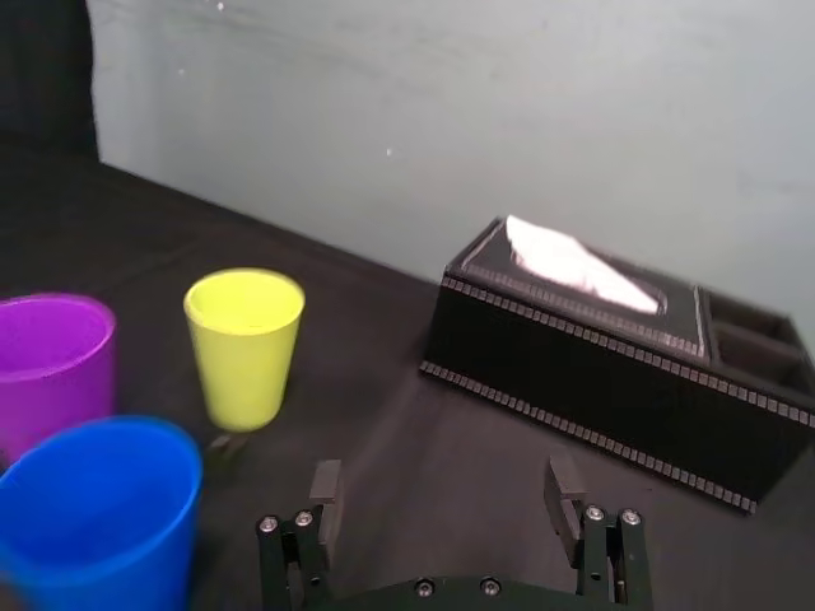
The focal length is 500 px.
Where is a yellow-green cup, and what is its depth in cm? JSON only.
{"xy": [246, 344], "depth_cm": 26.4}
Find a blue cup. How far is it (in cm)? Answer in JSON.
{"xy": [96, 508], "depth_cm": 20.5}
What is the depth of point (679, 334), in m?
0.317
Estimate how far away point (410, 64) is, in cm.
68.6
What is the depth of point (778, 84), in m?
0.537
